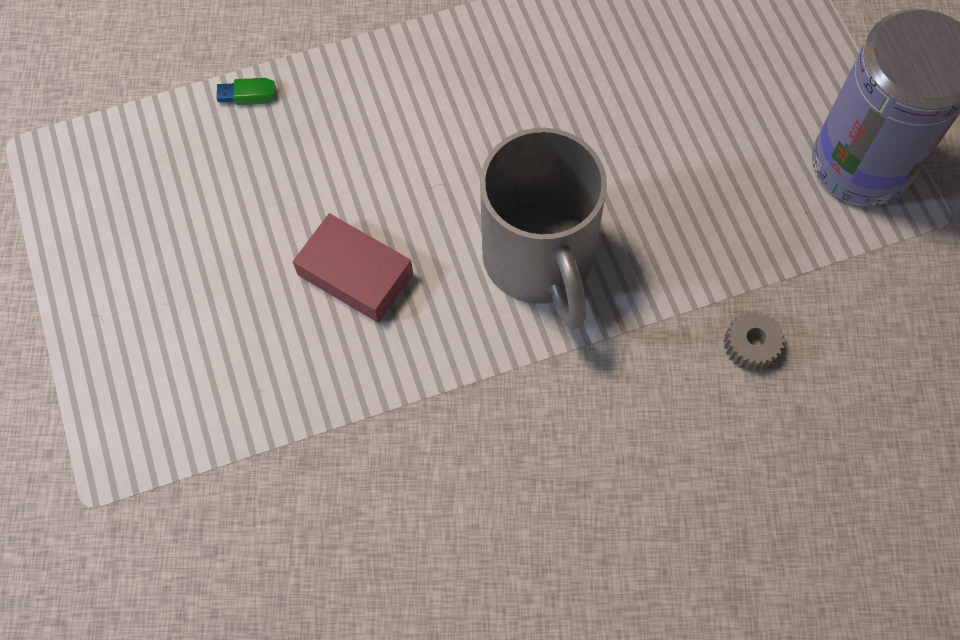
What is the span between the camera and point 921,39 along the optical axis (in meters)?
0.623

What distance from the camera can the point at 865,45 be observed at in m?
0.626

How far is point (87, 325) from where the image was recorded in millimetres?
698

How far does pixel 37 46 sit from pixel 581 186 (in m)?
0.399

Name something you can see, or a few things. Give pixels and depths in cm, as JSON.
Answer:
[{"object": "gear", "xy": [762, 333], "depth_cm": 67.8}, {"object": "plug", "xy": [247, 91], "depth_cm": 74.9}]

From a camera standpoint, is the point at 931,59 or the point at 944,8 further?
the point at 944,8

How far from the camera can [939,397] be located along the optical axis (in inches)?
26.46

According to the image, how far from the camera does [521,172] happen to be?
67.9 centimetres

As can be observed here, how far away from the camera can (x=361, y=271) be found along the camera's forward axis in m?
0.686

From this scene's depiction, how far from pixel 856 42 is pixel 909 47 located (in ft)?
0.508

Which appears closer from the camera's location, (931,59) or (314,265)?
(931,59)

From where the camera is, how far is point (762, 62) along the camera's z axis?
763 millimetres

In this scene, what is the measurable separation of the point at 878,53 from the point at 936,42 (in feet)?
0.111

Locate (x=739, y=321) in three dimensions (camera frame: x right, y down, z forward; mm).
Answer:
(157, 1, 677)

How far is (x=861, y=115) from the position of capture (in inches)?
25.42

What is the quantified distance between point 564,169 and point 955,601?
33.2cm

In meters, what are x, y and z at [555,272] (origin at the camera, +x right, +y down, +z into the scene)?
(0.044, -0.028, 0.658)

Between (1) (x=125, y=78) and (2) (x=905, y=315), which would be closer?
(2) (x=905, y=315)
